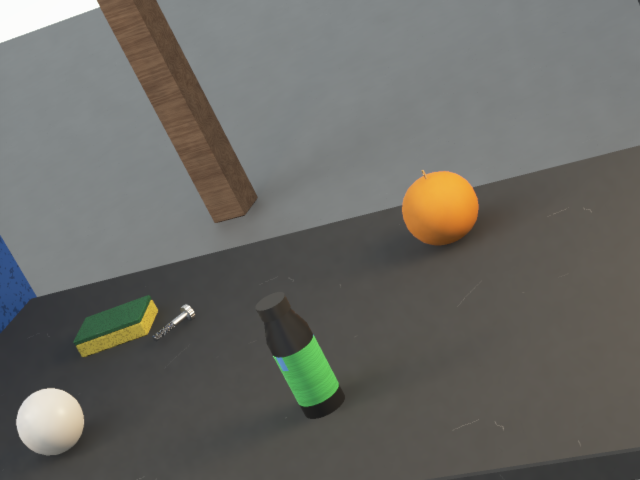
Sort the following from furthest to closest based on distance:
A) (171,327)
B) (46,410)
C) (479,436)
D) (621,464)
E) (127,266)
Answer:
(127,266)
(171,327)
(46,410)
(479,436)
(621,464)

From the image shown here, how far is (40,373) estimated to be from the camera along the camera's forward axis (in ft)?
6.219

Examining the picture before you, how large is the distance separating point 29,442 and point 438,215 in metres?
0.484

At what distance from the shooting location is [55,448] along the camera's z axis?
164.9cm

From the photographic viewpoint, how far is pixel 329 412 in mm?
1493

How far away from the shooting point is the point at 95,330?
6.132 feet

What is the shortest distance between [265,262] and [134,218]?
245.1 cm

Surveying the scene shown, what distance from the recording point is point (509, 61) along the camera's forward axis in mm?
4073

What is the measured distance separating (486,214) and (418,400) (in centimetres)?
34.8

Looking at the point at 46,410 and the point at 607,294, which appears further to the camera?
the point at 46,410

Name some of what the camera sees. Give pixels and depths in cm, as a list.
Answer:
- bottle [299,357]: 146.9 cm
- ball [50,421]: 163.7 cm

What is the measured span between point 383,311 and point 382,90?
8.953ft

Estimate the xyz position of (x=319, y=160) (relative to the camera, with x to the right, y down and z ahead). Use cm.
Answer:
(-0.1, -20.2, 405.3)

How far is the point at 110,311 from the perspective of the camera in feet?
6.237

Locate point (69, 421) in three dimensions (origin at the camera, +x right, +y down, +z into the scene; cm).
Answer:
(-25.8, 18.7, 164.6)

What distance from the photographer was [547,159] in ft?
11.235

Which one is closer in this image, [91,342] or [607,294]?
[607,294]

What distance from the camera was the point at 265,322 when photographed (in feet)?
4.822
